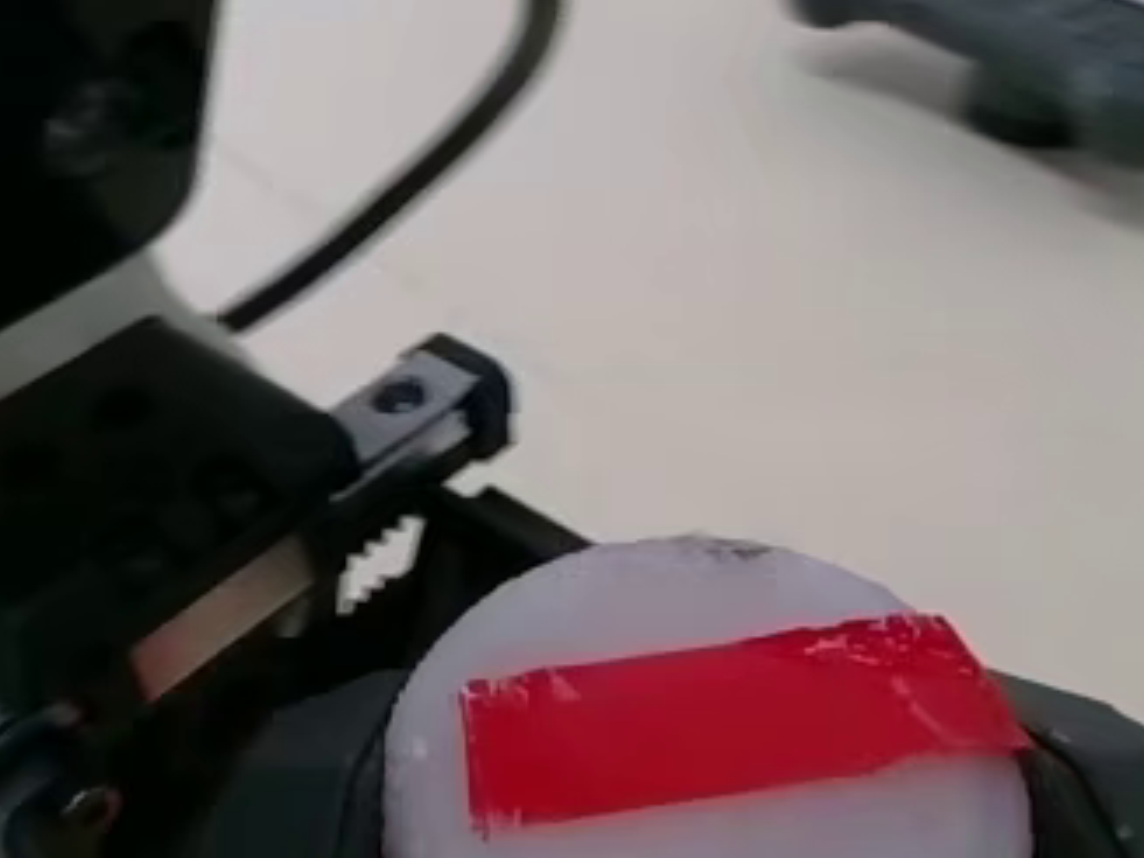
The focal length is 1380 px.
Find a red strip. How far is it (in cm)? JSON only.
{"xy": [578, 740], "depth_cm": 7.9}
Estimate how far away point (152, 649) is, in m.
0.125
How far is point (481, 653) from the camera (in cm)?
8.5
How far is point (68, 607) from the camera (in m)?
0.121
